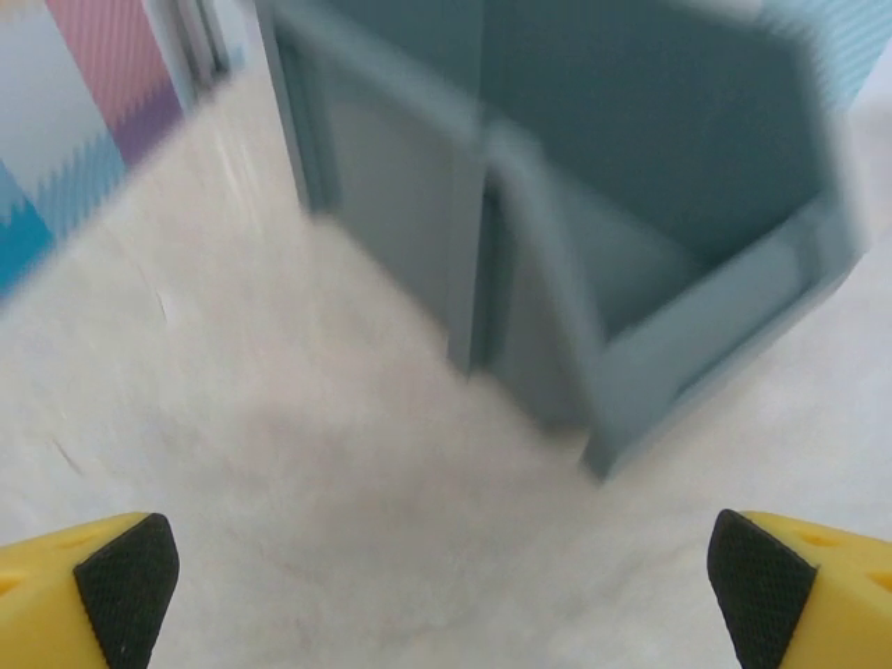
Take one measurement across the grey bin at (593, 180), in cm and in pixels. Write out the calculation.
Actual span ~ 21.6 cm
Opposite edges: (357, 236), (852, 236)
Span in the image = 852 - 357 = 495 px
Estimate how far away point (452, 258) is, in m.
0.196
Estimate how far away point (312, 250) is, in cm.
29.0
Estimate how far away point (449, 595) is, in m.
0.181
